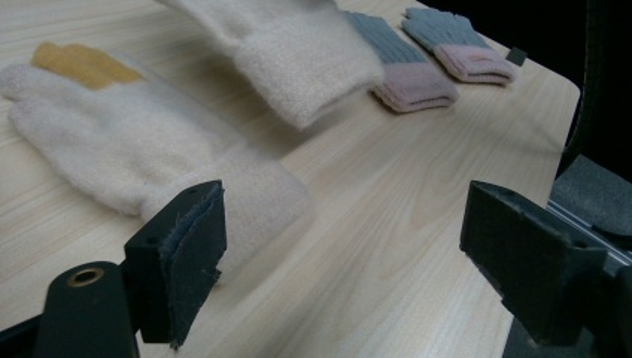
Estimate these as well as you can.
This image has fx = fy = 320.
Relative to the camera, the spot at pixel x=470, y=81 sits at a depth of 32.8 centimetres.
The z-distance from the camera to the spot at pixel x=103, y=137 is 16.4 centimetres.
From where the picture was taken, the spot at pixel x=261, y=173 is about 18.1 centimetres away.
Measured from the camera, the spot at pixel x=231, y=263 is 14.5 centimetres away.
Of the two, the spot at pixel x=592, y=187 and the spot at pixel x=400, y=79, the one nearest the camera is the spot at pixel x=400, y=79.
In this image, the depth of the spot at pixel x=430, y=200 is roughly 21.5 centimetres.
